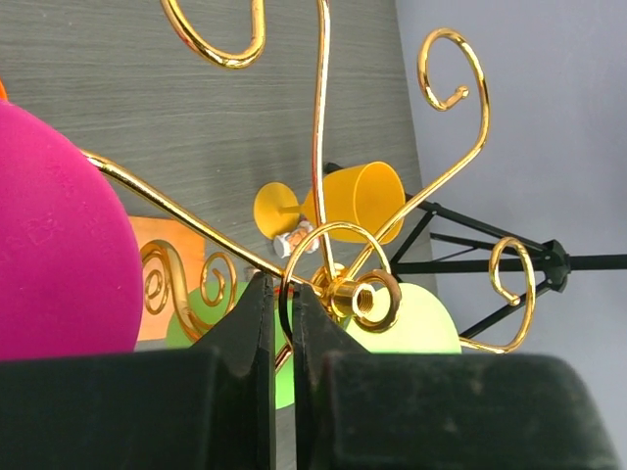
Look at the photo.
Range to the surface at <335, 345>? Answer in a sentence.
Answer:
I'd estimate 8.5 centimetres.
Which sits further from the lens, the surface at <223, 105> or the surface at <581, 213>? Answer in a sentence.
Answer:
The surface at <581, 213> lies farther out.
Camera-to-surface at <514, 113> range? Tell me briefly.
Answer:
70.1 centimetres from the camera.
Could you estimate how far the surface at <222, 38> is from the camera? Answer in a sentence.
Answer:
The depth is 50.1 centimetres.
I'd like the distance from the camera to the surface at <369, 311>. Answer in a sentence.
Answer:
The surface at <369, 311> sits about 15.3 centimetres away.
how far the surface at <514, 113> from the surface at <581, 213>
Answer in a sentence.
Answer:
The distance is about 19.1 centimetres.
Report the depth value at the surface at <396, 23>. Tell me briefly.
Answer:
Approximately 75.1 centimetres.
